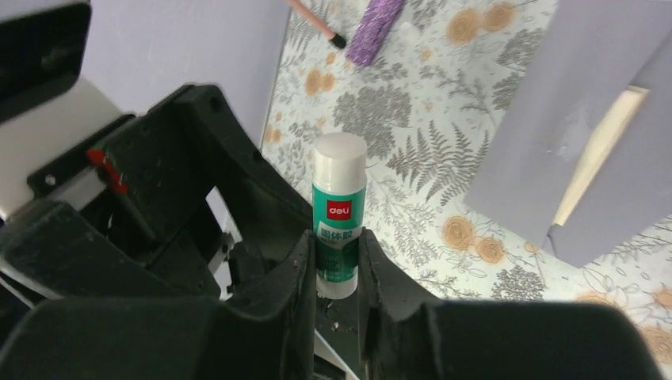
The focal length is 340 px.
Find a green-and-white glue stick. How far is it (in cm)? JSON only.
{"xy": [339, 178], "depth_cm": 11.1}
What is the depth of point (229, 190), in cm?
17.5
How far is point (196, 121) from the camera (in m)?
0.152
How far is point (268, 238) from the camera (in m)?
0.189
